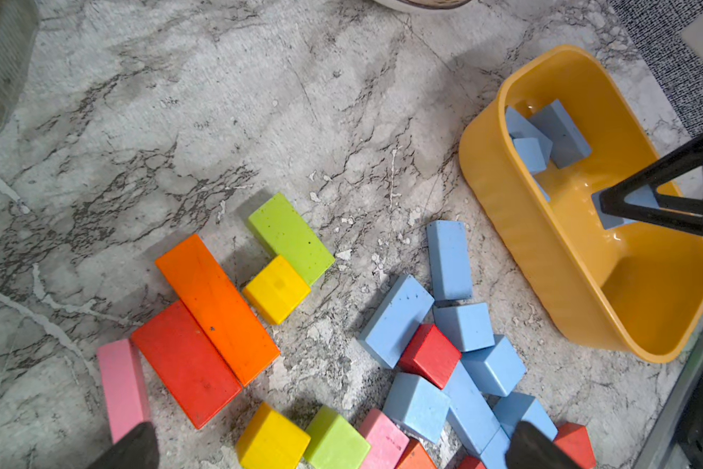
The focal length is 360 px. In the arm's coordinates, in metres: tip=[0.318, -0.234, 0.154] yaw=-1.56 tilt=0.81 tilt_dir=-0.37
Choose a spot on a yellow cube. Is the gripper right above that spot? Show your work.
Yellow cube: pixel (271, 444)
Spot straight below the gripper: (249, 385)
Gap right in the picture ≈ 0.011 m
Gap up in the picture ≈ -0.027 m
Picture right, in the arm's axes = (cos(yaw), sin(yaw)) = (cos(-1.56), sin(-1.56)) = (0.011, -1.000)
Picture up, in the arm's axes = (-sin(yaw), cos(yaw)) = (1.000, 0.011)
Move = gap right × picture right + gap up × picture up = 0.011 × (0.011, -1.000) + (-0.027) × (1.000, 0.011) = (-0.027, -0.011) m
Goal = tip + move = (0.318, -0.234) + (-0.027, -0.011) = (0.291, -0.245) m
Length of the move = √((-0.027)² + (-0.011)²) = 0.029 m
Lined up (within 0.02 m)? 0.029 ≥ 0.02, so no
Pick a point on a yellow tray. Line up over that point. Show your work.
Yellow tray: pixel (622, 284)
Spot straight below the gripper: (249, 385)
Gap right in the picture ≈ 0.359 m
Gap up in the picture ≈ 0.072 m
Picture right, in the arm's axes = (cos(yaw), sin(yaw)) = (cos(-1.56), sin(-1.56)) = (0.011, -1.000)
Picture up, in the arm's axes = (-sin(yaw), cos(yaw)) = (1.000, 0.011)
Move = gap right × picture right + gap up × picture up = 0.359 × (0.011, -1.000) + 0.072 × (1.000, 0.011) = (0.076, -0.358) m
Goal = tip + move = (0.318, -0.234) + (0.076, -0.358) = (0.394, -0.592) m
Length of the move = √(0.076² + (-0.358)²) = 0.366 m
Lined up before the move (within 0.02 m)? 0.366 ≥ 0.02, so no
